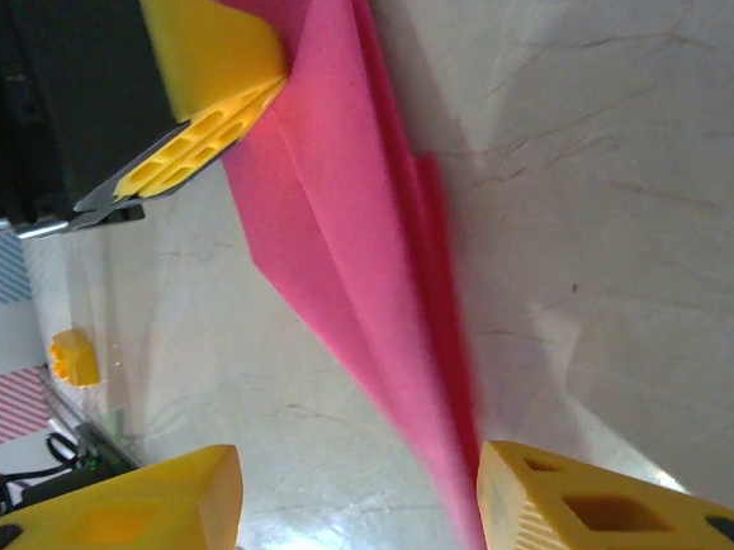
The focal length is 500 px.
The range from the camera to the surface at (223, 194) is 19.3 centimetres.
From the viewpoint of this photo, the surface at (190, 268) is 22.7 centimetres away.
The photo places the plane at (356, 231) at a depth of 13.8 centimetres.
